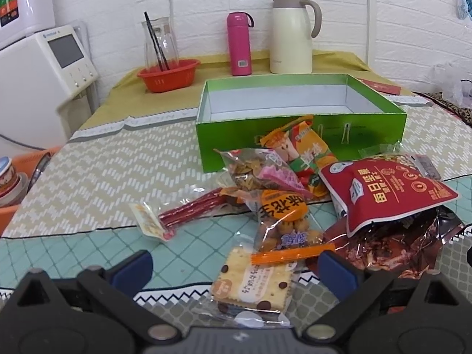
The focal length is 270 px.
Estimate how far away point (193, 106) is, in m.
0.563
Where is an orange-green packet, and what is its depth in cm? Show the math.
Pixel: (302, 153)
Edges: (284, 125), (324, 195)
Size in pixels = sqrt((324 - 284)^2 + (195 - 125)^2) = 81 px
Real size ≈ 8.8 cm
Depth = focal length * real size / size in pixels = 270 * 8.8 / 81 = 29.3 cm
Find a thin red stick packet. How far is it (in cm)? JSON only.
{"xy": [177, 216], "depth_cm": 27.4}
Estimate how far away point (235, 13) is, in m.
0.676
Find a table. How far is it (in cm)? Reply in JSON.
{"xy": [89, 178], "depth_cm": 36.1}
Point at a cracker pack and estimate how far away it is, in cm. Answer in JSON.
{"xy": [253, 285], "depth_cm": 19.6}
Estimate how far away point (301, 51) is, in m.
0.709
